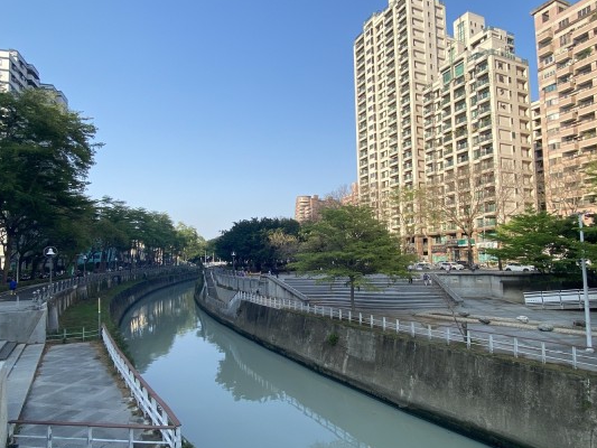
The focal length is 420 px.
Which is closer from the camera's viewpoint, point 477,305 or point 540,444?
point 540,444

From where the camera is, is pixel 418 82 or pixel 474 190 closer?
pixel 474 190

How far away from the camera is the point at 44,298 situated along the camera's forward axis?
24063 mm

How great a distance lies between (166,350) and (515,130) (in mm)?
53676

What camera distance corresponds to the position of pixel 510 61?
59975mm

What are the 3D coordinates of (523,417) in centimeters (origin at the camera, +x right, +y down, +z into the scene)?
(636, 546, 1150)

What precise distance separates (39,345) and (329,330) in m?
13.4

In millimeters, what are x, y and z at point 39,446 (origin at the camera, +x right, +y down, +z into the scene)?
(-5735, 4957, 9215)

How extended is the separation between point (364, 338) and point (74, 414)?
1162 centimetres

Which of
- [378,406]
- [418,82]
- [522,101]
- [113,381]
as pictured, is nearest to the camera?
[113,381]

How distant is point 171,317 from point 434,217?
3075 centimetres

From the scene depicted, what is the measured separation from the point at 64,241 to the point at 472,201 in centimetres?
4344

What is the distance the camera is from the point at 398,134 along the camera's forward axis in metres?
78.7

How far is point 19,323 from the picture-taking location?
63.8 ft

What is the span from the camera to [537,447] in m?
11.0

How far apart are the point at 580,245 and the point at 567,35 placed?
52621 millimetres

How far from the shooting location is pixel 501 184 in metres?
50.4

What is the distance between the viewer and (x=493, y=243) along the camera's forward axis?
179 ft

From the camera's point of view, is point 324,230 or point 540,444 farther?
point 324,230

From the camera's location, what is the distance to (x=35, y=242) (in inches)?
1742

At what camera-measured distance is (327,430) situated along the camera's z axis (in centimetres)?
1456

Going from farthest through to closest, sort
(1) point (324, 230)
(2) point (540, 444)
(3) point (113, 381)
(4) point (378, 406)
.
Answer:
(1) point (324, 230) > (4) point (378, 406) > (3) point (113, 381) > (2) point (540, 444)

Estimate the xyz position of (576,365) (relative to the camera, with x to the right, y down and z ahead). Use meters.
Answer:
(7.62, 3.89, 11.20)
